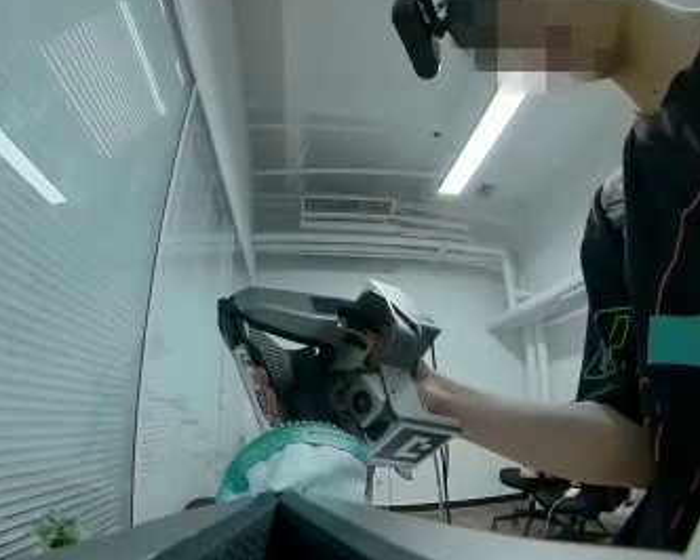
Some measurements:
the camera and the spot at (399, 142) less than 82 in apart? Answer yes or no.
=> no
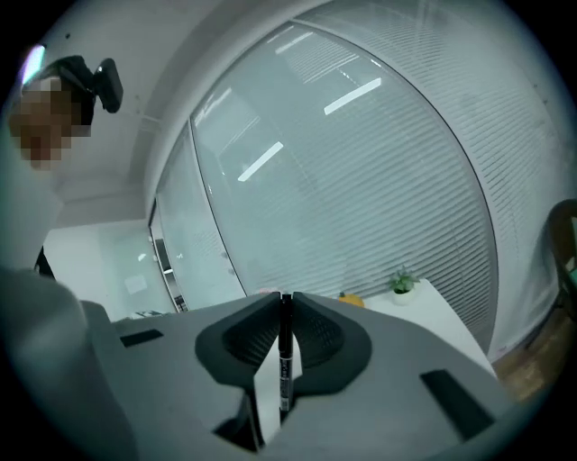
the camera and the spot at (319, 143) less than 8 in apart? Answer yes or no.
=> no
